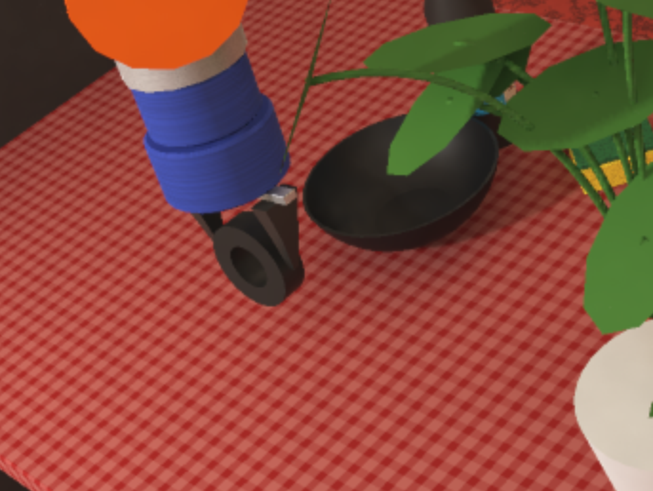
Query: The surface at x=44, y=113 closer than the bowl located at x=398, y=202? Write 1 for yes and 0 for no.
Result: 0
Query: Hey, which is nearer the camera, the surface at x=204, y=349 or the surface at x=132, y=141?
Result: Between the surface at x=132, y=141 and the surface at x=204, y=349, the nearer to the camera turns out to be the surface at x=204, y=349.
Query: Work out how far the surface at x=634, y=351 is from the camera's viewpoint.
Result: The surface at x=634, y=351 lies at roughly 80.5cm from the camera.
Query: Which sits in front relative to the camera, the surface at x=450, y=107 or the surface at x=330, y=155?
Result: In the depth comparison of the surface at x=450, y=107 and the surface at x=330, y=155, the closer one is the surface at x=450, y=107.
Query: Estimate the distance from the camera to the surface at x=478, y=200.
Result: The distance from the camera to the surface at x=478, y=200 comes out to 110.2cm.
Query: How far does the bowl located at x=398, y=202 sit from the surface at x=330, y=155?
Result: The direct distance between the surface at x=330, y=155 and the bowl located at x=398, y=202 works out to 7.4cm.
